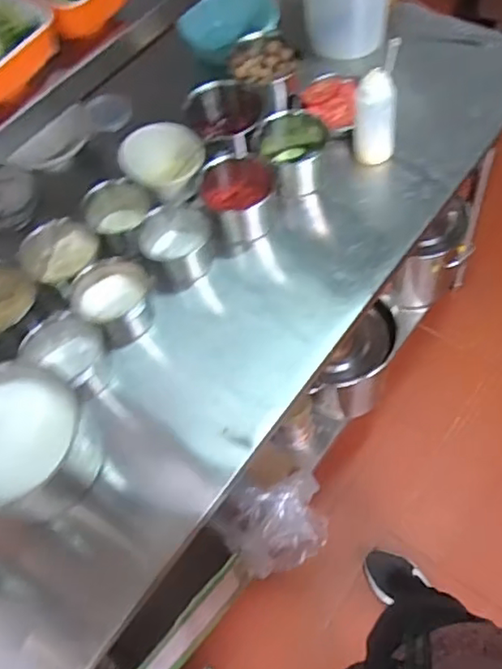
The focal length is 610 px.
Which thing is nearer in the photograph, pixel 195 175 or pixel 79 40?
pixel 79 40

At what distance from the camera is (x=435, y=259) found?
1.476 m

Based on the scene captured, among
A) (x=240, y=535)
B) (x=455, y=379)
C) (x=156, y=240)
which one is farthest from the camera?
(x=455, y=379)

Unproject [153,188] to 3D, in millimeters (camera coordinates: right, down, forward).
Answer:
(-169, -257, 1089)

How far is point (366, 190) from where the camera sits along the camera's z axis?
1174mm

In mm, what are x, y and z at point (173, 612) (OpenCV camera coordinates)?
(-115, 421, 916)

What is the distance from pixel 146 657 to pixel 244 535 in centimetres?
31.9

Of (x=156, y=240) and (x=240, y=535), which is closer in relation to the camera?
(x=156, y=240)

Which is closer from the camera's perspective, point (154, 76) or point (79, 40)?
point (79, 40)

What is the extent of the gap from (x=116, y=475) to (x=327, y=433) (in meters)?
0.739

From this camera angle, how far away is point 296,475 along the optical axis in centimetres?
125.0

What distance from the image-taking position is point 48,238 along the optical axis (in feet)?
3.526

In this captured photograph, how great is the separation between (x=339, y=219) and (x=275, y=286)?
0.243 metres

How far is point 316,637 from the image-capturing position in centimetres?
145.4

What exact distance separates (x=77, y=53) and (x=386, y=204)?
0.596m

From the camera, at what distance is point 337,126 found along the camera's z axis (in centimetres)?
119.6

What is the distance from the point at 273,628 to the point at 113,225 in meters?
1.020

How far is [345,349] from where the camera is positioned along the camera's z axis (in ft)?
4.437

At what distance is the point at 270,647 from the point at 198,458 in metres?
0.785

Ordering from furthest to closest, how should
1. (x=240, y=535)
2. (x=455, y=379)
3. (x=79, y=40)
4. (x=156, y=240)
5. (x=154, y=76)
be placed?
(x=455, y=379) > (x=154, y=76) > (x=240, y=535) > (x=156, y=240) > (x=79, y=40)

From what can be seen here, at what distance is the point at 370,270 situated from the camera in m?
1.001

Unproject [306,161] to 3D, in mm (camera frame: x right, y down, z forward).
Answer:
(103, -318, 1119)

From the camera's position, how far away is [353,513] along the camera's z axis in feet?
5.194
